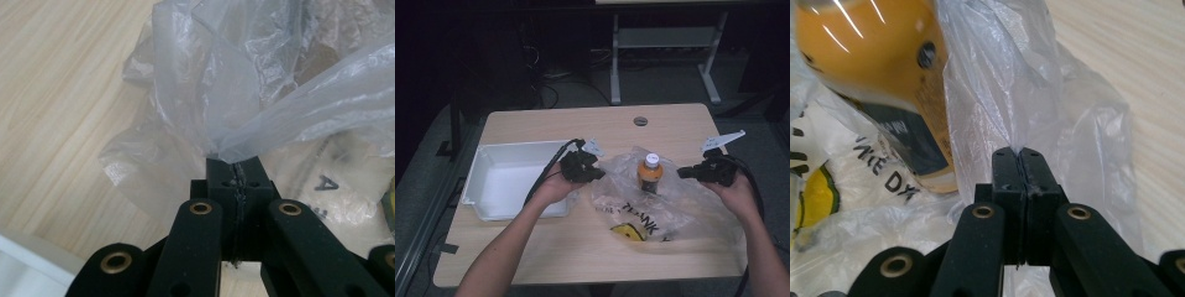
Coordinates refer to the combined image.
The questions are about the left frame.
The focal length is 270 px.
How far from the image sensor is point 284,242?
0.062m

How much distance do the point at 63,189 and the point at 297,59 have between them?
0.186 meters

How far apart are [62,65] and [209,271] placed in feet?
0.822

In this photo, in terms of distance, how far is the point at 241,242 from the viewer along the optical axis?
8.2cm

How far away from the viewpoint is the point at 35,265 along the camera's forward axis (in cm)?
10.7

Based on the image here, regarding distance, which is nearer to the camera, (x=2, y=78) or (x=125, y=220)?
(x=125, y=220)

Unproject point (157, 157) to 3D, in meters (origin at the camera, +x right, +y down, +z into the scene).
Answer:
(-0.027, 0.006, 0.181)

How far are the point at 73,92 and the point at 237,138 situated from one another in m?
0.178

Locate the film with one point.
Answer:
[288, 93]

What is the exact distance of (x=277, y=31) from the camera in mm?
163

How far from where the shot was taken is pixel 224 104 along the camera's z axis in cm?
12.8

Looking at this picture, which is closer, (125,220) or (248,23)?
(248,23)

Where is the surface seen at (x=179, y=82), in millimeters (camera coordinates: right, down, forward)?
(-10, -36, 147)

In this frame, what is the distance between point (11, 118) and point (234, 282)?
219 mm

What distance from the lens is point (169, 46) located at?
150mm

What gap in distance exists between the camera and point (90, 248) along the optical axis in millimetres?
184

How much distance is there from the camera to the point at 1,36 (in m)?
0.265

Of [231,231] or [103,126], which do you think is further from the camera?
[103,126]
